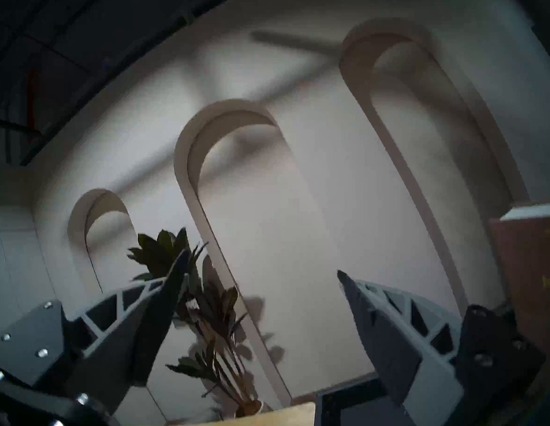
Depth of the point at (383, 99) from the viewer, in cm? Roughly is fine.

152 centimeters, roughly.

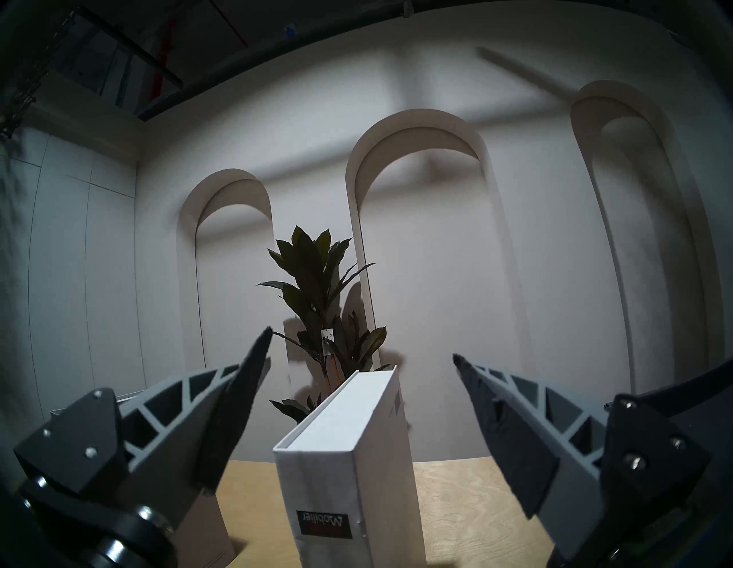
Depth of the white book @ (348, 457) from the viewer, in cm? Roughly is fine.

11 centimeters, roughly.

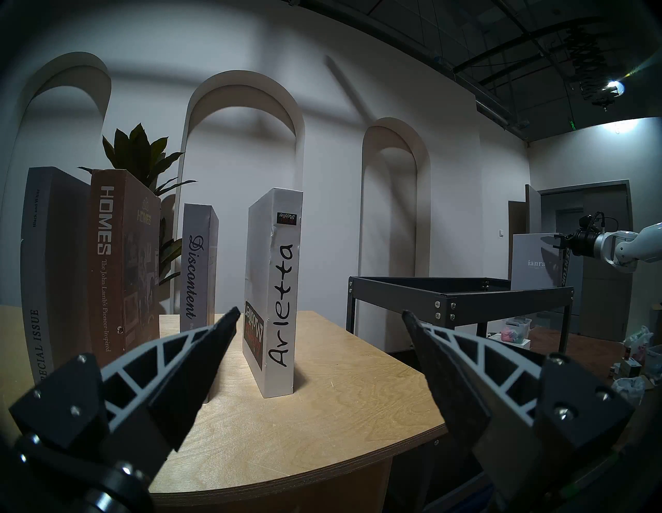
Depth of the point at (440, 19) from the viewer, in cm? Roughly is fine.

322 centimeters, roughly.

